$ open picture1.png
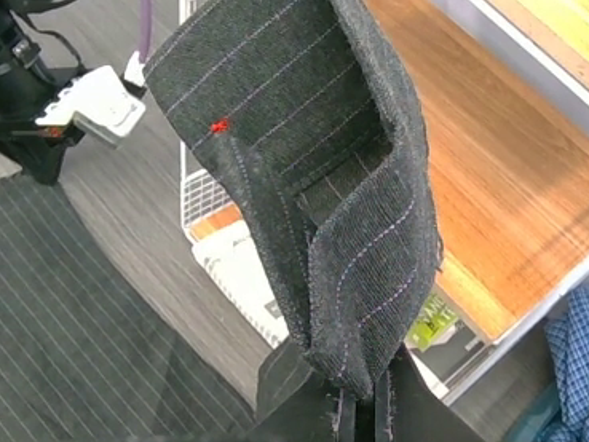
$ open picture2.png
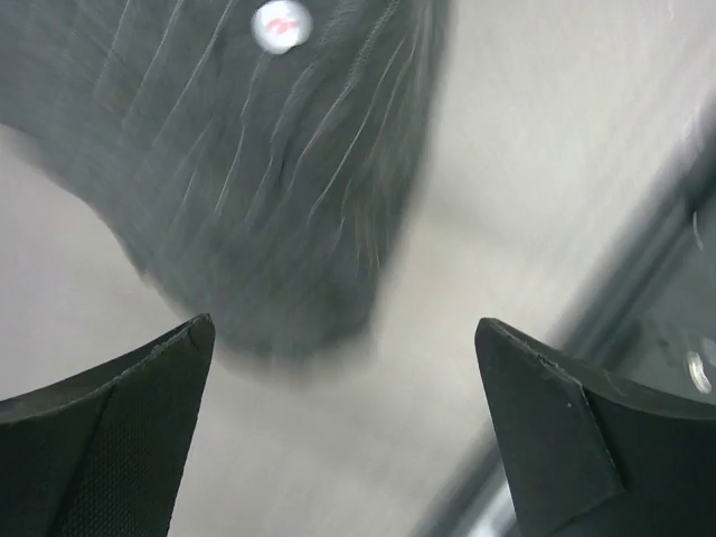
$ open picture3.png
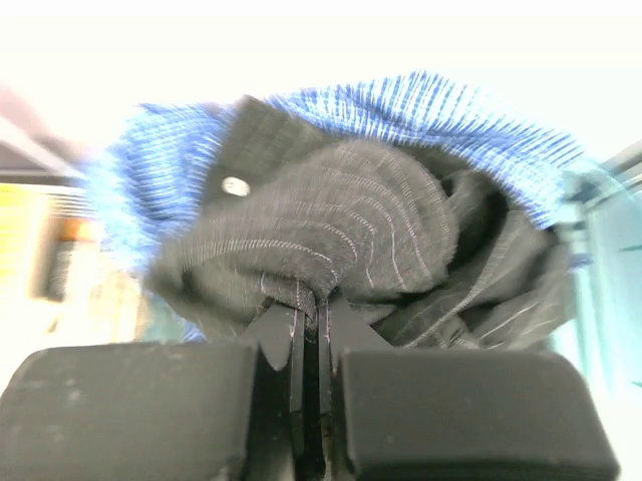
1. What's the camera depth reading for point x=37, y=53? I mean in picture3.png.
23.4 cm
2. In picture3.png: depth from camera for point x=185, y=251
13.5 cm
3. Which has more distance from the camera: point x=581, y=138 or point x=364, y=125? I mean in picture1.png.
point x=581, y=138
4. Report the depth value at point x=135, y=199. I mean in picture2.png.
30.2 cm
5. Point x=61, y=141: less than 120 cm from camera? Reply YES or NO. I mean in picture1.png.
YES
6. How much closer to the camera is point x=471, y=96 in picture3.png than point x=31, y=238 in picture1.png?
38.4 cm
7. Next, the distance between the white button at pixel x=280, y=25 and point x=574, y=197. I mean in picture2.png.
20.1 cm
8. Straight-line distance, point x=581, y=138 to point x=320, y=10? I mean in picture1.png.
35.6 cm
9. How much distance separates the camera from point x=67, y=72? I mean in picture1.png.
56.3 cm
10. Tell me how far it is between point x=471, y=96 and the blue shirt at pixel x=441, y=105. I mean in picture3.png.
2.0 cm
